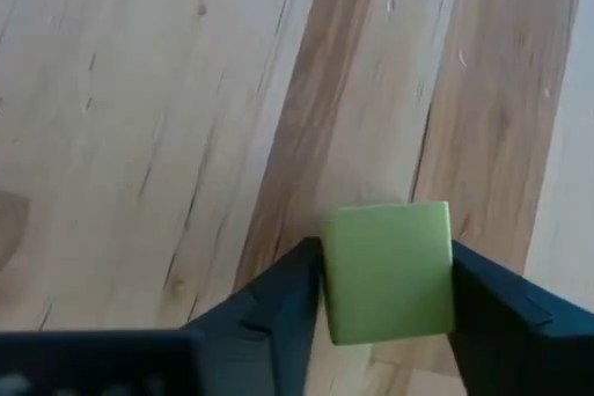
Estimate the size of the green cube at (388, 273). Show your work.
Actual size ≈ 3.1 cm
Edges: (384, 205), (393, 339)
Size in the image = √((393 - 384)² + (339 - 205)²) = 134 px
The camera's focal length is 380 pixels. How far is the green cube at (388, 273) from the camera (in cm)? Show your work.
Depth = focal length · actual size / size in the image = 380 · 3.1 / 134 = 8.8 cm
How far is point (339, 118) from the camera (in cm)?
11.6
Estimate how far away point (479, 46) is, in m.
0.125
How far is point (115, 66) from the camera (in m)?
0.107
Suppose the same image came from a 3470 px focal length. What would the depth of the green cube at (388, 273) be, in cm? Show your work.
Depth = focal length · actual size / size in the image = 3470 · 3.1 / 134 = 80.3 cm
